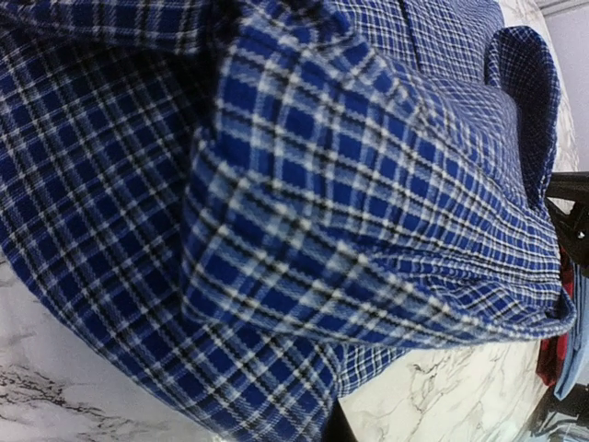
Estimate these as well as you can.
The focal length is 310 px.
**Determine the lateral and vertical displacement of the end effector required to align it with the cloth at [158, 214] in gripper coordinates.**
4.1 cm left / 5.6 cm up

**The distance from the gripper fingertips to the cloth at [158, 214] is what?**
About 7.1 cm

